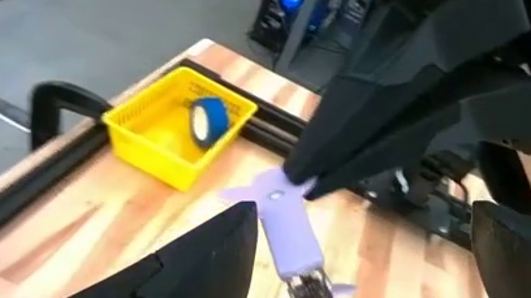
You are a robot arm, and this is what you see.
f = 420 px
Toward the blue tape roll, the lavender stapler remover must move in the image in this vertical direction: up.
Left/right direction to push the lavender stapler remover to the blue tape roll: left.
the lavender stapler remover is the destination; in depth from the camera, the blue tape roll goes closer
